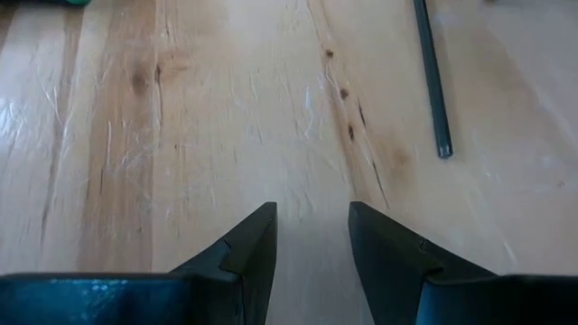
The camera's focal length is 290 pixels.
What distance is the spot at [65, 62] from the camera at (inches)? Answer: Estimated at 6in.
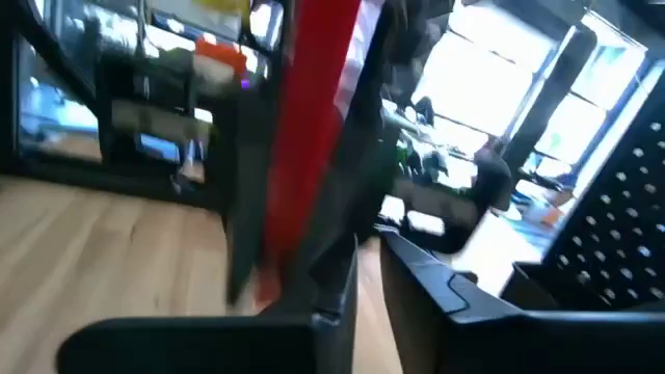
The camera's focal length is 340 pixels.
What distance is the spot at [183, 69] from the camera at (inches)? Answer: Estimated at 6in.
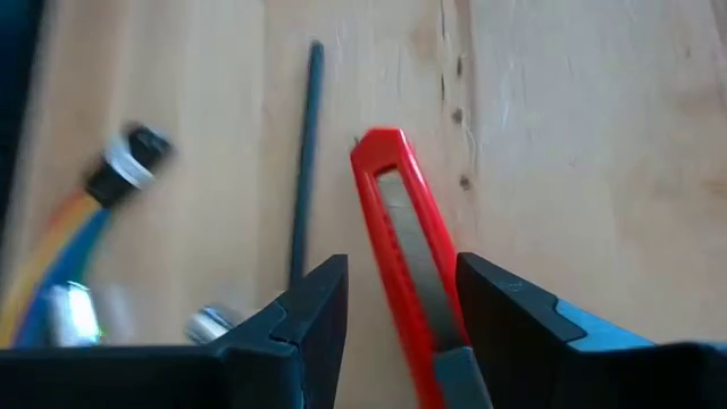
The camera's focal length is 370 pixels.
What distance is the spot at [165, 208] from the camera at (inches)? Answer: Estimated at 7in.
